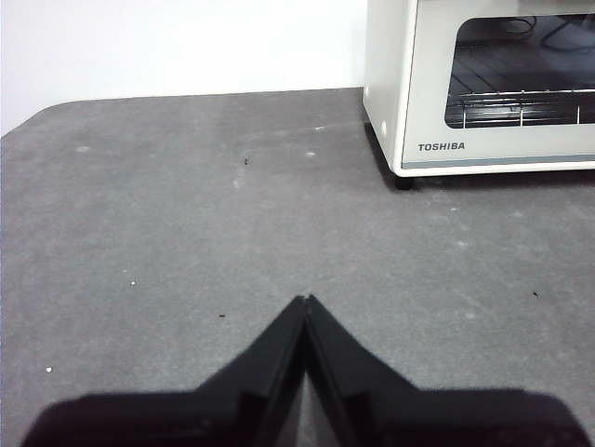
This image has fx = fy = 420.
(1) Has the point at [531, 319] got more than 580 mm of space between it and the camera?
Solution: No.
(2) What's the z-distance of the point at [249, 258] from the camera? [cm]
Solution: In camera coordinates, the point at [249, 258] has a depth of 34.4 cm.
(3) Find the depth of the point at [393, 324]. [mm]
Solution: From the lens, the point at [393, 324] is about 280 mm away.
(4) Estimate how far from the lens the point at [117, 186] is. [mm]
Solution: The camera is separated from the point at [117, 186] by 452 mm.
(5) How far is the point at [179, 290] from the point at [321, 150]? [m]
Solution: The distance from the point at [179, 290] to the point at [321, 150] is 0.268 m.
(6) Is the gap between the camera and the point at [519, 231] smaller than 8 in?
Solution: No.
